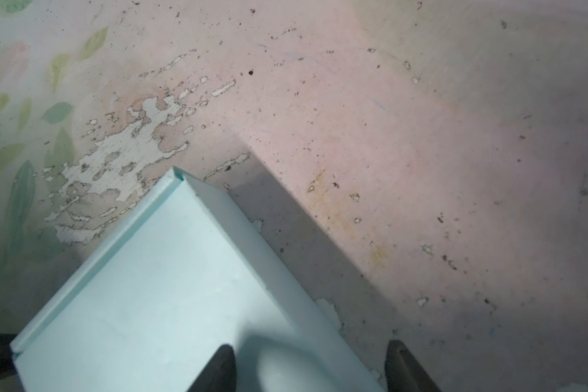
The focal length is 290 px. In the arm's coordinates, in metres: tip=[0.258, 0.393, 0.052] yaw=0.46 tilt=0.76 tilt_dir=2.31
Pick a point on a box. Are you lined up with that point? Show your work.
Box: pixel (140, 315)
Where the gripper would land if it went straight down: (303, 358)
Gap right in the picture: about -0.064 m
Gap up in the picture: about 0.011 m
Picture right, in the arm's axes = (cos(yaw), sin(yaw)) = (cos(0.46), sin(0.46)) = (0.896, 0.444)
Picture up, in the arm's axes = (-sin(yaw), cos(yaw)) = (-0.444, 0.896)
Move = gap right * picture right + gap up * picture up = -0.064 * (0.896, 0.444) + 0.011 * (-0.444, 0.896) = (-0.062, -0.019) m
Goal = tip + move = (0.258, 0.393) + (-0.062, -0.019) = (0.196, 0.374) m
Distance to move = sqrt((-0.062)^2 + (-0.019)^2) = 0.065 m
Lined up (within 0.02 m)? 0.065 >= 0.02, so no
